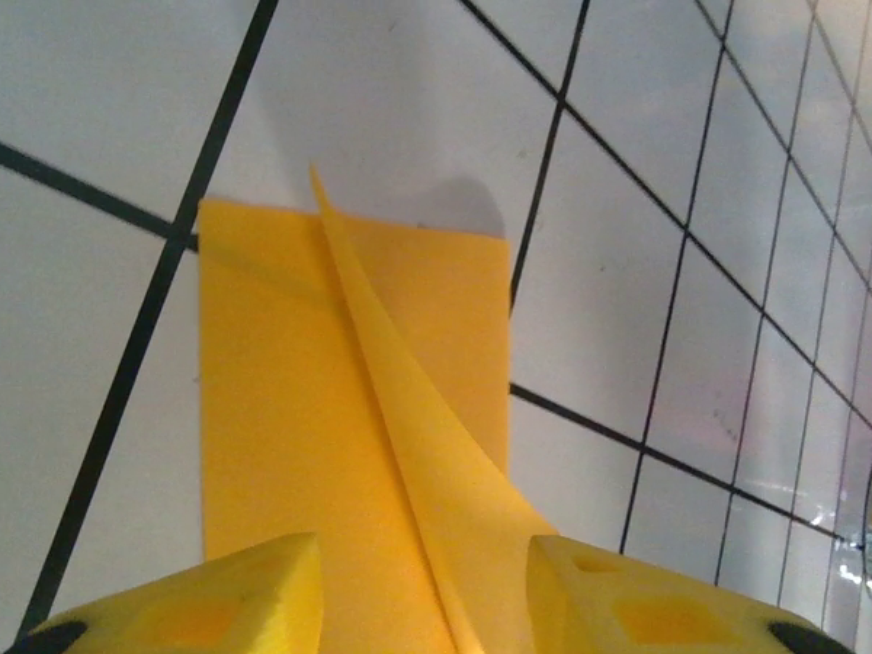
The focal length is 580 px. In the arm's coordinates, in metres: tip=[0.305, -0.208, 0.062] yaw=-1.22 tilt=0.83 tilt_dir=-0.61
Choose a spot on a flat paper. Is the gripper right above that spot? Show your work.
Flat paper: at (287, 407)
Where the gripper would land: (271, 496)
Offset right in the picture ≈ 0.004 m
Offset up in the picture ≈ 0.020 m
Picture right, in the arm's axes = (cos(yaw), sin(yaw)) = (cos(-1.22), sin(-1.22)) = (0.344, -0.939)
Picture up, in the arm's axes = (-sin(yaw), cos(yaw)) = (0.939, 0.344)
Move = offset right × picture right + offset up × picture up = 0.004 × (0.344, -0.939) + 0.020 × (0.939, 0.344) = (0.020, 0.003) m
New position = tip + move = (0.305, -0.208) + (0.020, 0.003) = (0.325, -0.205) m
Length of the move = √(0.020² + 0.003²) = 0.02022 m
Lined up (within 0.02 m)? 0.02022 ≥ 0.02, so no
